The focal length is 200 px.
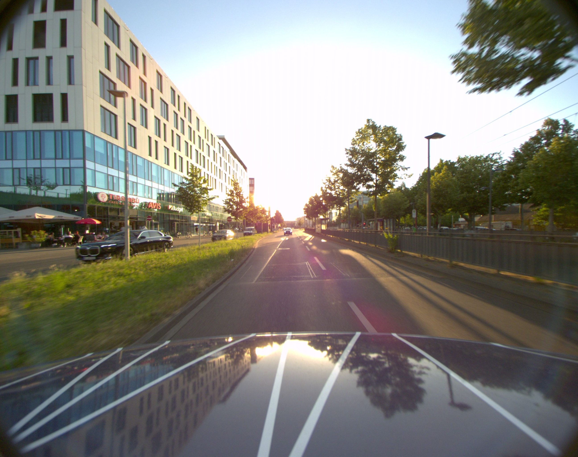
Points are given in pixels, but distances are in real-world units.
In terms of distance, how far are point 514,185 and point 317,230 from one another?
86.5ft

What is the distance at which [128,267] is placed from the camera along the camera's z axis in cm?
759

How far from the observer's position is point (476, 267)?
211 inches

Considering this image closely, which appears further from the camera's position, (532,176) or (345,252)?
(532,176)

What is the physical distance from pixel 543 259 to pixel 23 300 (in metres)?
10.6

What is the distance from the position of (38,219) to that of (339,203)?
25148mm

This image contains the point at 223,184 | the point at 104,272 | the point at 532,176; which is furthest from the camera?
the point at 223,184

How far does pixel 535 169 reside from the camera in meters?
14.2

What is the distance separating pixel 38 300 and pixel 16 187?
84.0ft

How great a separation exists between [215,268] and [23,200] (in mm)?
25333

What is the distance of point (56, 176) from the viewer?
62.4 ft

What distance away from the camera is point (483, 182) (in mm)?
29986

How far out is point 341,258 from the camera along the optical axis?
10.2 meters

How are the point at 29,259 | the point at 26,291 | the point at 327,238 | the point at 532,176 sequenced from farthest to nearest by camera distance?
the point at 327,238
the point at 532,176
the point at 29,259
the point at 26,291

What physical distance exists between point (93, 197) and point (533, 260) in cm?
2899

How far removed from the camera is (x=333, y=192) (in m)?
23.3

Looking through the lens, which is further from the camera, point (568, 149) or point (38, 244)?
point (38, 244)

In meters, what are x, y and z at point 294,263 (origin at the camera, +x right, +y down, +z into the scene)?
(0.22, 1.48, 9.10)

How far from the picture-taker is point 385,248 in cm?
1066

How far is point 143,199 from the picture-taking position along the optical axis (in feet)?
87.0

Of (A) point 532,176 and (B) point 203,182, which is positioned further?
(A) point 532,176

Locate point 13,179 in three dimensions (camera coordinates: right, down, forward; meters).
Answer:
(-25.91, -4.77, 18.99)

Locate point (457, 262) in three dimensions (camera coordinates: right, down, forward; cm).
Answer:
(493, 94, 600)
